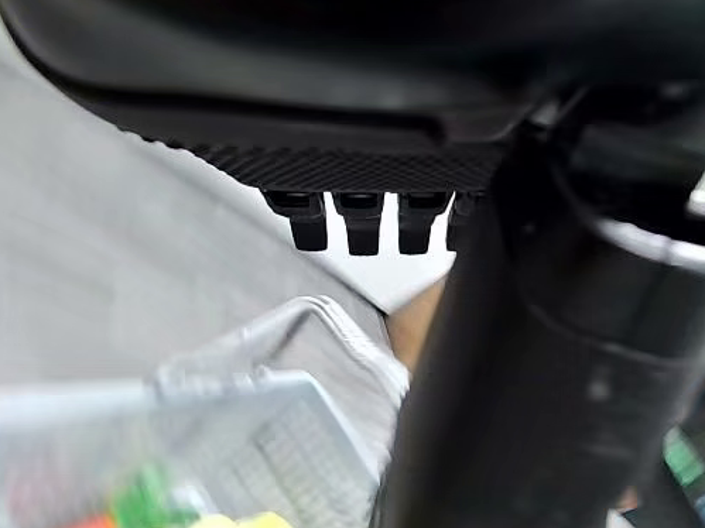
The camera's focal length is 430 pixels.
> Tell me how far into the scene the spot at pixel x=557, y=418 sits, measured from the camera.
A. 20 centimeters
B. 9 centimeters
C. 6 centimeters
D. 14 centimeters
C
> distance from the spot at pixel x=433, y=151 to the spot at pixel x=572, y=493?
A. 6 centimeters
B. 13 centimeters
A
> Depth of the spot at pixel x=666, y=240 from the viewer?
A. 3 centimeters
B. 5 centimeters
B
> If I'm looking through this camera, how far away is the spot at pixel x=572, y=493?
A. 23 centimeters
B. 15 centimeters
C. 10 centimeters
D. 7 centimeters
D
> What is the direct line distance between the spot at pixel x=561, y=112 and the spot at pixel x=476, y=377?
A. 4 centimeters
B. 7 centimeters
A
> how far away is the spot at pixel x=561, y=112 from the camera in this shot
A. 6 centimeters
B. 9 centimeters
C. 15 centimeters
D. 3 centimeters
A
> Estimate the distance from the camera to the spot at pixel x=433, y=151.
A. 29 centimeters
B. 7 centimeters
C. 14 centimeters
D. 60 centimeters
B
